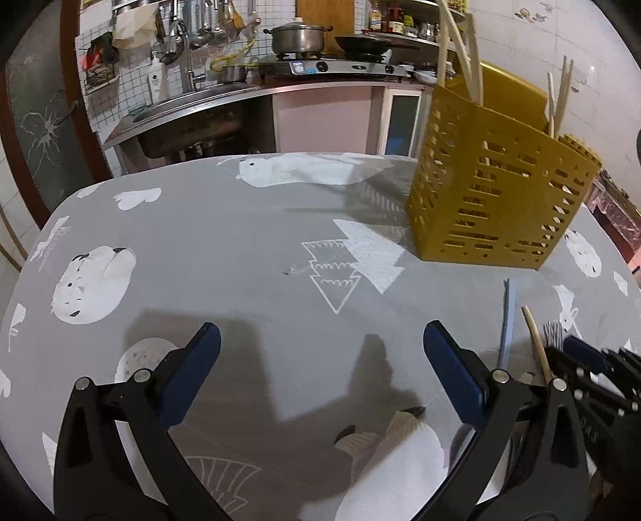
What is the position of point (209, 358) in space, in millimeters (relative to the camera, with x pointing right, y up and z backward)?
(-49, -45, -95)

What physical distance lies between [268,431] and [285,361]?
0.04 meters

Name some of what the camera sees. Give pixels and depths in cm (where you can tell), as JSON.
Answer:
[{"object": "holder", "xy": [497, 200], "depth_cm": 14.1}, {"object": "sink", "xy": [188, 116], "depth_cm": 67.4}, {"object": "pot", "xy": [301, 38]}, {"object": "fork tines", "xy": [554, 332]}]

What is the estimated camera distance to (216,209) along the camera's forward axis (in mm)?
224

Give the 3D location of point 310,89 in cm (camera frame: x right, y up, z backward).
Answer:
(-4.1, 66.6, -83.3)

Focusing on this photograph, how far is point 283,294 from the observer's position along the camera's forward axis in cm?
16.5

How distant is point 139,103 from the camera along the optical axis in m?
0.82

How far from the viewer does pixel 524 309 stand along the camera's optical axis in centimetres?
15.4

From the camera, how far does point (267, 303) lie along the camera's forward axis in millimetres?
160

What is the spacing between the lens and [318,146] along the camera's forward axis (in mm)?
1073

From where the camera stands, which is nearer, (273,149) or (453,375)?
(453,375)

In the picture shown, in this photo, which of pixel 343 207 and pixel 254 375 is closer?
pixel 254 375

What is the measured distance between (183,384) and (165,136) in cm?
91.3

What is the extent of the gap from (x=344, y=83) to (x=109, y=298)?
3.478 feet

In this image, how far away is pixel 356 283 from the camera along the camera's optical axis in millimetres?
172

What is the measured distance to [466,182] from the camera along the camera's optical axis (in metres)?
0.14

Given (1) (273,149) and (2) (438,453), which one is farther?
(1) (273,149)

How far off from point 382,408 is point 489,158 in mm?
162
